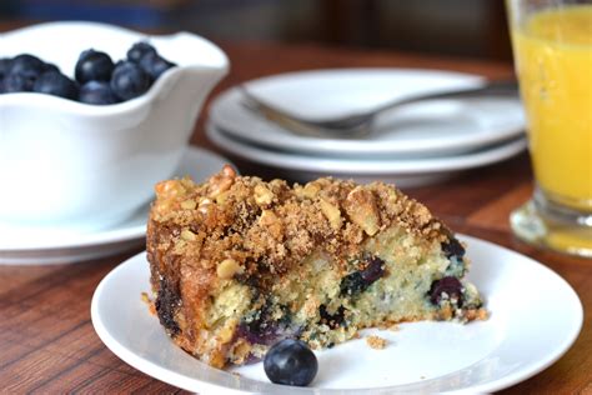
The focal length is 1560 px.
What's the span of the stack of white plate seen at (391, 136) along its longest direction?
~0.159m.
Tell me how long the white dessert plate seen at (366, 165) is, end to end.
~0.147m.
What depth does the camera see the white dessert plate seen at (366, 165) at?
~0.735m.
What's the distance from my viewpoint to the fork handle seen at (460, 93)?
~0.806m.
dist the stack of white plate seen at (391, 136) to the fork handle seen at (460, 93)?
~0.043m.
